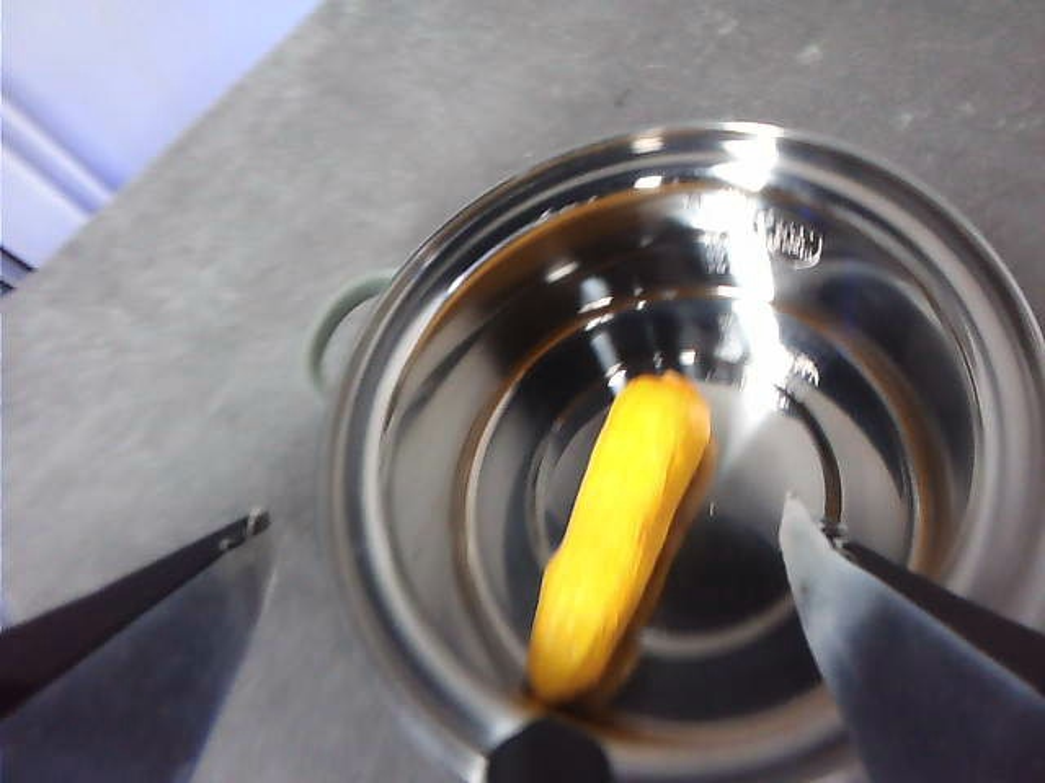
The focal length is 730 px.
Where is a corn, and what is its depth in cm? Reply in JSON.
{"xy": [629, 522], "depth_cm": 27.9}
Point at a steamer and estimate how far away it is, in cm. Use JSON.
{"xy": [410, 393], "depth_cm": 29.8}
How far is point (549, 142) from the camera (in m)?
0.500
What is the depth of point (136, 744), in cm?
9.1
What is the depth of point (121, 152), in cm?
118.7
